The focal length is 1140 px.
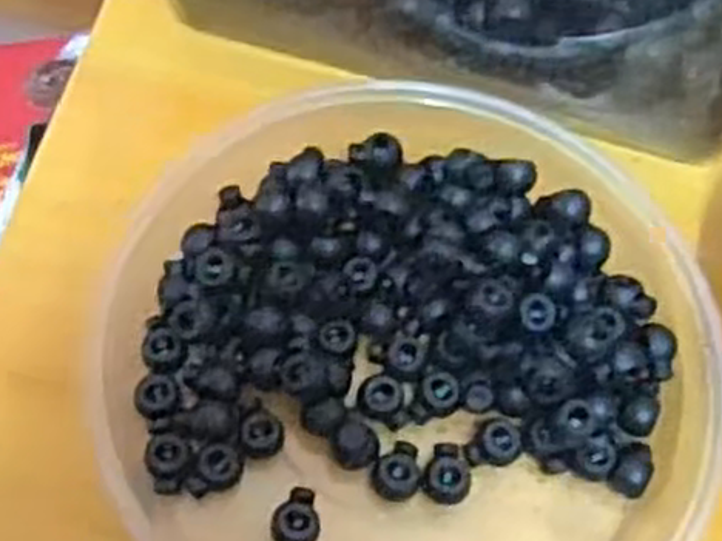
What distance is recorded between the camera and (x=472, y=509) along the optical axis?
0.432 meters

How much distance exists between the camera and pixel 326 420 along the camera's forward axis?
0.425 meters

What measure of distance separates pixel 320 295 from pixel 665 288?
0.135m

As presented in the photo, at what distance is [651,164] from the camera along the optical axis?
502 mm

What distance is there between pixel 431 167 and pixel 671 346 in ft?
0.383

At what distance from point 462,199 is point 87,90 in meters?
0.175

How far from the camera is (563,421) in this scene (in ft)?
1.395

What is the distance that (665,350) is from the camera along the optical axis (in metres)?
0.436

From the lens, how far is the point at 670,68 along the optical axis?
494 mm

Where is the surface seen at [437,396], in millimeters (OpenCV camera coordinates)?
(29, 48, 436)

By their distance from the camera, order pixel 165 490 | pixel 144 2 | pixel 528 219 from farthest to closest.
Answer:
pixel 144 2 → pixel 528 219 → pixel 165 490

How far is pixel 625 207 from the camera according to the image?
0.455 metres

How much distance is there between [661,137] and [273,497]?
0.232m

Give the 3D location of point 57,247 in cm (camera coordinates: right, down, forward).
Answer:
(-12.4, -0.9, 46.3)

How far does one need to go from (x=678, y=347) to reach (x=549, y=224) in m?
0.069

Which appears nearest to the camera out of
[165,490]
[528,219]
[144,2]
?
[165,490]

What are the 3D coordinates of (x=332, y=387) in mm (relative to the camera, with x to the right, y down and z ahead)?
(-11, 43, 423)

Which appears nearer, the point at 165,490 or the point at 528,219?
the point at 165,490

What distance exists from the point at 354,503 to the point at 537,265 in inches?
4.50

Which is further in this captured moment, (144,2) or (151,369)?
(144,2)

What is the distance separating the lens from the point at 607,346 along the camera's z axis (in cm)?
43.0

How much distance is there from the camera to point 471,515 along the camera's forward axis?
1.413ft
